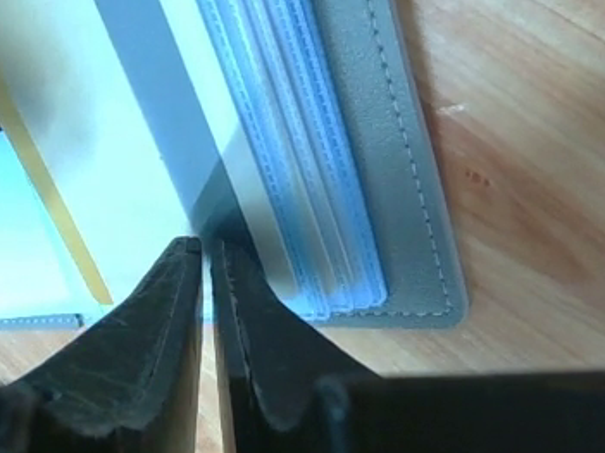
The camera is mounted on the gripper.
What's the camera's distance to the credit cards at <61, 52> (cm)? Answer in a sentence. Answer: The image puts the credit cards at <61, 52> at a depth of 13.7 cm.
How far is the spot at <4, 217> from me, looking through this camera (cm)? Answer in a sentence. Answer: The image puts the spot at <4, 217> at a depth of 17.1 cm.
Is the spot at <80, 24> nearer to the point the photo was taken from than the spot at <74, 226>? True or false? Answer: true
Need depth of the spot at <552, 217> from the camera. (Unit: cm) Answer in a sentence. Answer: Measured from the camera, the spot at <552, 217> is 13.0 cm away.
